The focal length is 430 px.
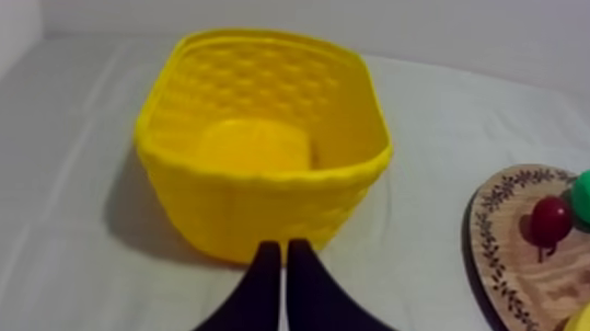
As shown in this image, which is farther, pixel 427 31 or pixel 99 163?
pixel 427 31

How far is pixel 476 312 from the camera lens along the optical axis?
13.02 inches

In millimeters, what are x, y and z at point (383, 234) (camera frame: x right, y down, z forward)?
(86, 66, 403)

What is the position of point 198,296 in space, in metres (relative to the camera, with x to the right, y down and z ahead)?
(-0.078, 0.107, 0.328)

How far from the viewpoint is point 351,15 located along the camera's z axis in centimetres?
69.3

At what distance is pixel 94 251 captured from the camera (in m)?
0.351

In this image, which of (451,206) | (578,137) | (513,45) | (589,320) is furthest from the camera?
(513,45)

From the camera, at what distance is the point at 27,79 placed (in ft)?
1.922

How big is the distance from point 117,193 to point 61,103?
0.740ft

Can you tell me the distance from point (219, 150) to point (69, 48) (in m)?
0.440

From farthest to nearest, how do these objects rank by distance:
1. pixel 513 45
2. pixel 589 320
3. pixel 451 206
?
pixel 513 45, pixel 451 206, pixel 589 320

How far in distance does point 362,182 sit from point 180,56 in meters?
0.237

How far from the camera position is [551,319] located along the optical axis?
31.8cm

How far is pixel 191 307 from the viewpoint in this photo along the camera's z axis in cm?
31.9

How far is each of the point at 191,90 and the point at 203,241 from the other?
0.182 meters

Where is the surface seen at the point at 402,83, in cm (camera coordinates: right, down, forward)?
(17.5, -13.4, 67.0)

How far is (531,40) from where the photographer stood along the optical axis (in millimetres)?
692

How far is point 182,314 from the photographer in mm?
312

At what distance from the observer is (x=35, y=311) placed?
0.955ft

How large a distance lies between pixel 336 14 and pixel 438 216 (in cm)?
41.7

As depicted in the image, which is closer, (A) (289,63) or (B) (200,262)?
(B) (200,262)

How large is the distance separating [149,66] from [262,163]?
12.02 inches
